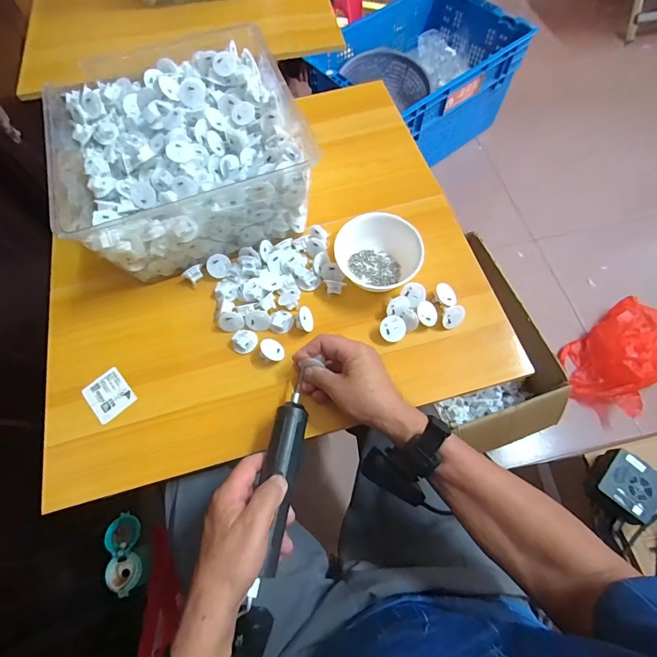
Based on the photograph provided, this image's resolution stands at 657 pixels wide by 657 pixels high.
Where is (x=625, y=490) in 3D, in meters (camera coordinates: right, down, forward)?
(0.410, 0.223, 0.529)

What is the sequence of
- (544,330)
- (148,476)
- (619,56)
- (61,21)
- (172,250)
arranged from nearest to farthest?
(148,476)
(172,250)
(61,21)
(544,330)
(619,56)

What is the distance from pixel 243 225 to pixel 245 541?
363 mm

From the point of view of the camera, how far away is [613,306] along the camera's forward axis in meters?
0.98

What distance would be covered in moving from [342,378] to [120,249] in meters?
0.31

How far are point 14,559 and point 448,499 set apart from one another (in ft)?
1.98

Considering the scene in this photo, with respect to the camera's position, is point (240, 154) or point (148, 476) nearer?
point (148, 476)

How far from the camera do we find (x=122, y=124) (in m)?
0.52

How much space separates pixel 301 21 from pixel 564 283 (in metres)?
0.87

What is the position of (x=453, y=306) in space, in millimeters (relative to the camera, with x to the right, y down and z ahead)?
(162, -28, 496)

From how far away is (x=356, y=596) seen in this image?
43.5 cm

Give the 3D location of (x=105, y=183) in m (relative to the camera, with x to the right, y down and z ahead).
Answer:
(-0.289, -0.188, 0.498)

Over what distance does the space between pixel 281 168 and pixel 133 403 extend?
34.2cm

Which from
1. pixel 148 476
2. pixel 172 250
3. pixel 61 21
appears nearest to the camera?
pixel 148 476

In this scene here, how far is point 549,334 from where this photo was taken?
1.06m

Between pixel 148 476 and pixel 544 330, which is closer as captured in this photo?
pixel 148 476

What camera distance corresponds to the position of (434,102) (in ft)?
3.12

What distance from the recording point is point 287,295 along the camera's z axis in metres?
0.51

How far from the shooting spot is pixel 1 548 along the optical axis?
1.723 feet

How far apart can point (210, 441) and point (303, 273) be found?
0.25 meters

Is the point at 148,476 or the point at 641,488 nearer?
the point at 148,476

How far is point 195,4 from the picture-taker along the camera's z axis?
29.22 inches

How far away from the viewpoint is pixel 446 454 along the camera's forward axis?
38.0 cm
